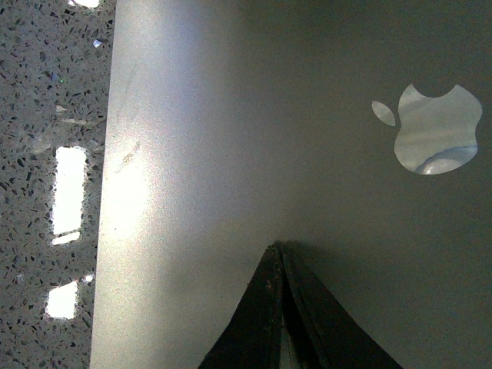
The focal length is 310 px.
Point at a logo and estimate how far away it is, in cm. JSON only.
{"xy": [434, 131], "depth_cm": 10.2}
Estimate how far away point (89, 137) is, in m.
0.107
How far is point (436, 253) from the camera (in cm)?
10.4
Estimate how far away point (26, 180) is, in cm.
11.1
